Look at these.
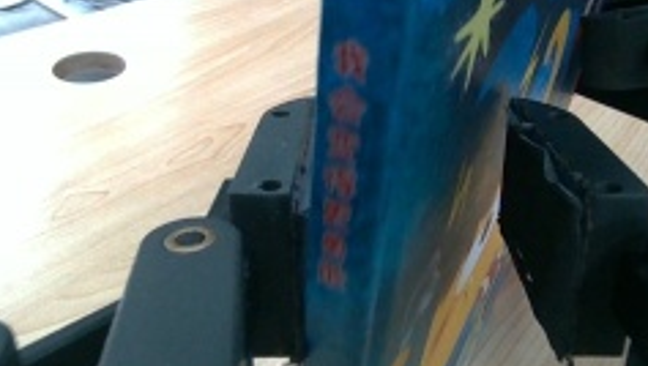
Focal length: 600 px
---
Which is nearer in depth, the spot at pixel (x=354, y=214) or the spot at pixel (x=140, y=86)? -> Between the spot at pixel (x=354, y=214) and the spot at pixel (x=140, y=86), the one closer to the camera is the spot at pixel (x=354, y=214).
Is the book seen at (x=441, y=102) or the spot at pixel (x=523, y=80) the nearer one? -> In the comparison between the book seen at (x=441, y=102) and the spot at pixel (x=523, y=80), the closer to the camera is the book seen at (x=441, y=102).
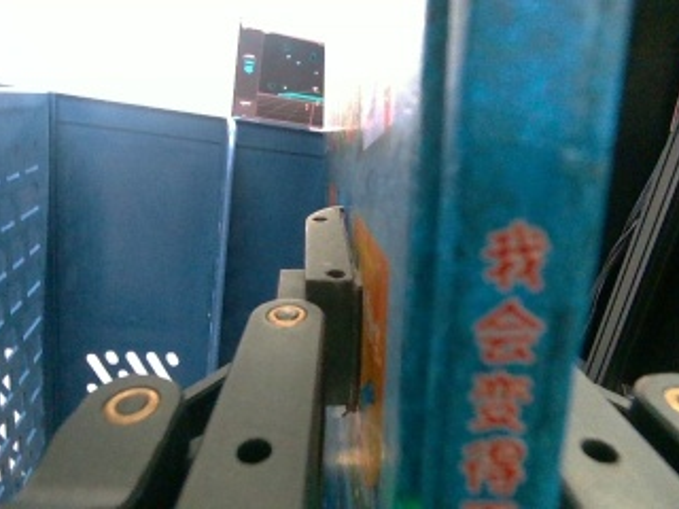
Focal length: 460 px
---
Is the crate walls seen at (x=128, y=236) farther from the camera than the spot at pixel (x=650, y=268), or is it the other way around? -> Of the crate walls seen at (x=128, y=236) and the spot at pixel (x=650, y=268), the more remote from the camera is the spot at pixel (x=650, y=268).
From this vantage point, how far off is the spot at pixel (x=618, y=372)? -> Relative to the camera, the spot at pixel (x=618, y=372) sits at a depth of 147.7 cm.
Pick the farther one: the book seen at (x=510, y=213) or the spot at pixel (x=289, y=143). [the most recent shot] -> Measured from the camera, the farther of the book seen at (x=510, y=213) and the spot at pixel (x=289, y=143) is the spot at pixel (x=289, y=143).
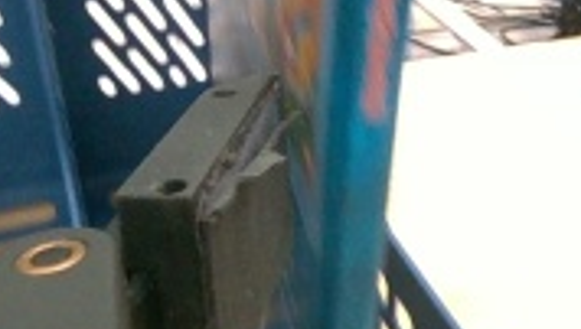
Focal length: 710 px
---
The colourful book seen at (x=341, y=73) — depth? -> In camera coordinates, the colourful book seen at (x=341, y=73) has a depth of 10.1 cm.
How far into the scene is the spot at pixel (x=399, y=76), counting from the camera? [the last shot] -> Relative to the camera, the spot at pixel (x=399, y=76) sits at a depth of 10.1 cm.
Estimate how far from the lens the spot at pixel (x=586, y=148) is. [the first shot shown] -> The distance from the camera to the spot at pixel (x=586, y=148) is 8.4 cm.
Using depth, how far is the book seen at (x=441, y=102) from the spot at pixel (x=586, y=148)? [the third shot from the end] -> The distance from the book seen at (x=441, y=102) to the spot at pixel (x=586, y=148) is 2.7 cm.
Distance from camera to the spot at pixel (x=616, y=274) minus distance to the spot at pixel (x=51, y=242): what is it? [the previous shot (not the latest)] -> The extra depth of the spot at pixel (x=616, y=274) over the spot at pixel (x=51, y=242) is 125.0 cm.
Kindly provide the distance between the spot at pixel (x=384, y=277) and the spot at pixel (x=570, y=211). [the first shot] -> Going straight from the spot at pixel (x=384, y=277) to the spot at pixel (x=570, y=211) covers 2.6 cm.
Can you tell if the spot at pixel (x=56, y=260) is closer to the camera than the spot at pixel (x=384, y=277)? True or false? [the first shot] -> false
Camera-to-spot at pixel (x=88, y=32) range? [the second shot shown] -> The spot at pixel (x=88, y=32) sits 124.4 cm from the camera.
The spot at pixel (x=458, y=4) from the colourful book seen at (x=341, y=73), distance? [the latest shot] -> The estimated distance from the colourful book seen at (x=341, y=73) to the spot at pixel (x=458, y=4) is 213.2 cm.
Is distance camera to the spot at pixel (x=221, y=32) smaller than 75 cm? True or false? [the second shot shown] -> false
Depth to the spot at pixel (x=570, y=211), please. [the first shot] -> From the lens, the spot at pixel (x=570, y=211) is about 7.6 cm away.
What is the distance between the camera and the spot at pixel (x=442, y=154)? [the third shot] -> The spot at pixel (x=442, y=154) sits 40.4 cm from the camera.
